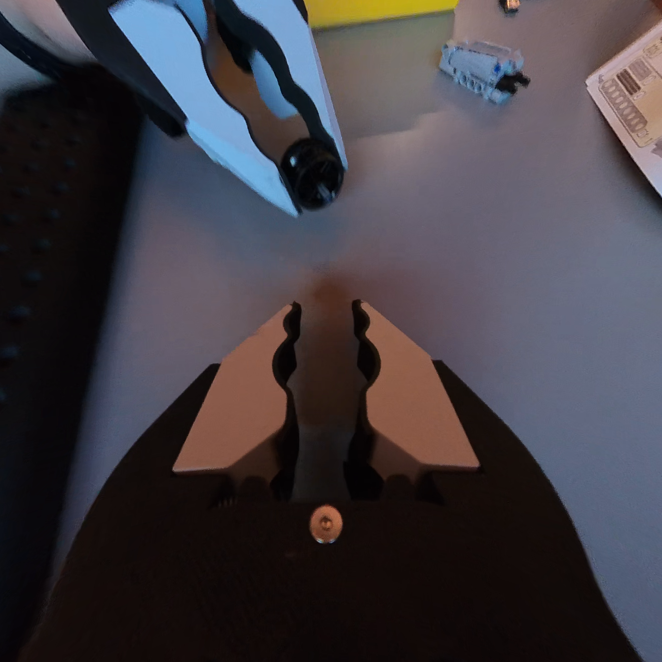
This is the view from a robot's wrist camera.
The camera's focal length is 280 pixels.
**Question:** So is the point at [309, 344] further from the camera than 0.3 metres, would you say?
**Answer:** No.

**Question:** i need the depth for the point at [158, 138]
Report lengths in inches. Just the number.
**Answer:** 8.7

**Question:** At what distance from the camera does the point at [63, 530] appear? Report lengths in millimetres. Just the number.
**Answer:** 128

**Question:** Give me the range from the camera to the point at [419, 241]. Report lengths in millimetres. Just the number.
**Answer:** 184

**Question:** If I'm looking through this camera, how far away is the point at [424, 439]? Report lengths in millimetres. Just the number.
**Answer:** 69

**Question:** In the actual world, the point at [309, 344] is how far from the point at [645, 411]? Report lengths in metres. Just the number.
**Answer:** 0.179

